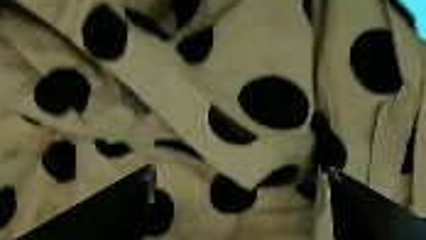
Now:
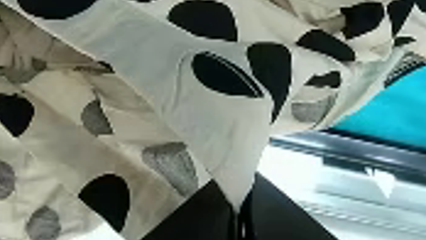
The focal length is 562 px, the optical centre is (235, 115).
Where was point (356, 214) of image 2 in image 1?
out of view
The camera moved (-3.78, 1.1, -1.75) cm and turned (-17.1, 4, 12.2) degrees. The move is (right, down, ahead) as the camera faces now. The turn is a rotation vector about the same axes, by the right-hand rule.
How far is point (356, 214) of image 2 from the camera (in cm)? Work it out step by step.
In image 1: out of view, so can't triangulate
Depth by eye ≈ 40.0 cm
